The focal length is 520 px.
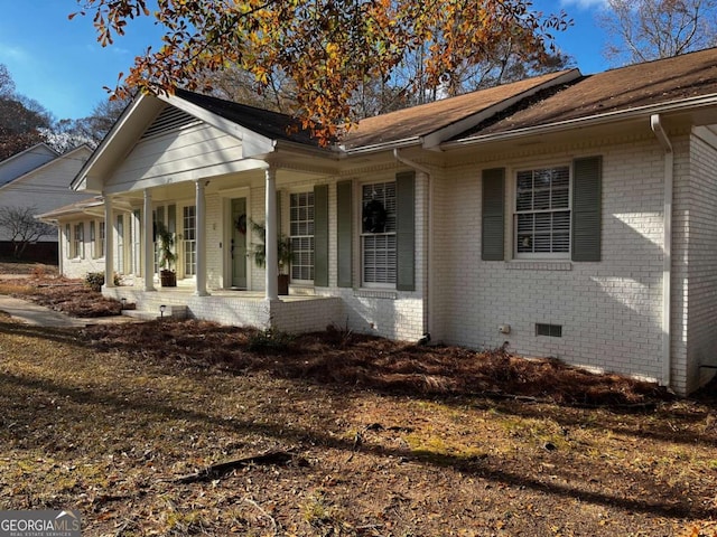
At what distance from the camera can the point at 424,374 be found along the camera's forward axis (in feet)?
22.2

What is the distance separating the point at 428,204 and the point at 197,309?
541cm

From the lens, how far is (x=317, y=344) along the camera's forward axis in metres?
8.49

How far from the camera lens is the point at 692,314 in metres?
6.39

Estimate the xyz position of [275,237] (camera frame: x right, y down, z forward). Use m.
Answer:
(-1.46, -0.54, 9.07)

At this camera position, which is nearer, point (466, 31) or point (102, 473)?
point (102, 473)

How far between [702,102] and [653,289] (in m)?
2.26

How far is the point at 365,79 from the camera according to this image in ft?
22.0

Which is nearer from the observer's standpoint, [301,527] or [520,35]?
[301,527]

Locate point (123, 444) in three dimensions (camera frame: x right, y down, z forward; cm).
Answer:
(-196, 147, 433)

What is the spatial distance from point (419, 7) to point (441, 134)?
1976mm

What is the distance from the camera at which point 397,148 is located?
313 inches

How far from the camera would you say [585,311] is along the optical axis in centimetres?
710

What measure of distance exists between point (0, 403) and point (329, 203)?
6.19 m

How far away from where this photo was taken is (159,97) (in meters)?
10.8

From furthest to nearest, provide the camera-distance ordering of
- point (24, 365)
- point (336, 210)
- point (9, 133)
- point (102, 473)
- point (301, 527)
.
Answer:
1. point (9, 133)
2. point (336, 210)
3. point (24, 365)
4. point (102, 473)
5. point (301, 527)

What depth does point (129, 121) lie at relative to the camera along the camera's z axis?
1156 cm

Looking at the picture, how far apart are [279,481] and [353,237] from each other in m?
6.24

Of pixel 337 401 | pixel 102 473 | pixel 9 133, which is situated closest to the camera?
pixel 102 473

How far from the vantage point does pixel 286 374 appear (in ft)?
22.3

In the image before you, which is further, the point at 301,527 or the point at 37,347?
the point at 37,347

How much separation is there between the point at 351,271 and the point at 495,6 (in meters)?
4.95

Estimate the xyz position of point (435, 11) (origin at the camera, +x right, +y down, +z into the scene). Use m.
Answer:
(0.96, -3.21, 6.48)
